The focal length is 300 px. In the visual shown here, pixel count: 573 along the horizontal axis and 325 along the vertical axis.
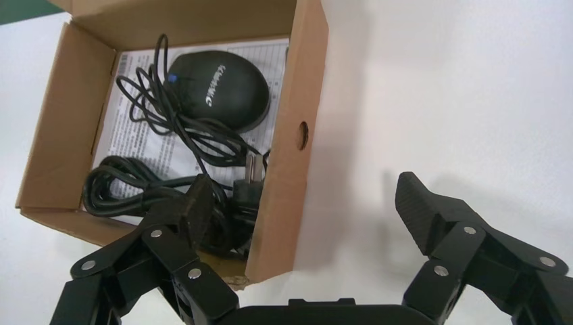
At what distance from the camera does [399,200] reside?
146mm

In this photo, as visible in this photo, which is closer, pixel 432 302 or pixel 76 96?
pixel 432 302

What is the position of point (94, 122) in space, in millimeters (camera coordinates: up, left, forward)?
(42, 188, 284)

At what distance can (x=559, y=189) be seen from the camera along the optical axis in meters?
0.143

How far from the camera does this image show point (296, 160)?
0.175 meters

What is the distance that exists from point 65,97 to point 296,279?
25.5 cm

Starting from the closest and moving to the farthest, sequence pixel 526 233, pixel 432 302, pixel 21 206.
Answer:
pixel 432 302, pixel 526 233, pixel 21 206

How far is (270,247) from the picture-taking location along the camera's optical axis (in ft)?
0.505

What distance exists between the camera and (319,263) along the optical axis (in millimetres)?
188

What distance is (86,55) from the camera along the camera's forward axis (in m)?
0.275

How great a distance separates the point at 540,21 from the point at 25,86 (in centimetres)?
51.2

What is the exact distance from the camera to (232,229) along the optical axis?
6.85 inches

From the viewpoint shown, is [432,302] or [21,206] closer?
[432,302]

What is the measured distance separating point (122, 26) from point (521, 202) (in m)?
0.318

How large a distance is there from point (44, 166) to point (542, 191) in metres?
0.350

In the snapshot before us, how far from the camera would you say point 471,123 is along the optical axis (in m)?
0.162

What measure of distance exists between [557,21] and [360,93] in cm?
10.4

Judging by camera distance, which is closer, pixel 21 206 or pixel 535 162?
pixel 535 162

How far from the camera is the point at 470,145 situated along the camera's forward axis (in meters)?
0.161

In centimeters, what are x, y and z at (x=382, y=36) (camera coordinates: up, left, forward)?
(8.3, -6.1, 18.8)

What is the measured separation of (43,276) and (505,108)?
0.431 m

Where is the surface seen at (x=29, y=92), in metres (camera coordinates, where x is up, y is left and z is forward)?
(0.091, 0.322, 0.363)

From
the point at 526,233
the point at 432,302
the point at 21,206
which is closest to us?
the point at 432,302
